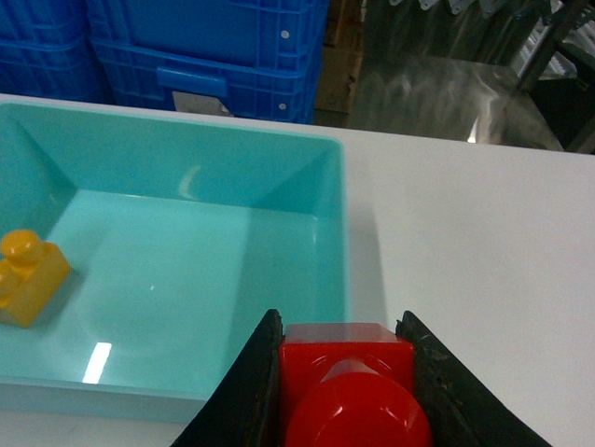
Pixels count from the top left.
What margin of depth does the surface at x=541, y=247 have over the red block located at x=347, y=377? No need to be exact. Answer: 14in.
Can you measure the red block located at x=347, y=377 to the surface at x=541, y=247? No need to be exact. Answer: 18in.
Say which is more distant from the camera: the surface at x=173, y=336 or the surface at x=315, y=332. Answer: The surface at x=173, y=336.
Estimate how far the surface at x=198, y=333 lies from the surface at x=351, y=375 in the physical scene. No need to be exact. Answer: 11in.
Quick one: the surface at x=351, y=375 or the surface at x=19, y=148, which is farther out from the camera? Answer: The surface at x=19, y=148.
Compute the depth of the surface at x=198, y=333 in camera coordinates. No need to be exact. Answer: 12in.
Could you check if the surface at x=102, y=424 is closer to the camera than 4in? Return a boolean. Answer: False
Q: distance between the surface at x=315, y=332 and the surface at x=102, y=424? No need to be exact. Answer: 10in.
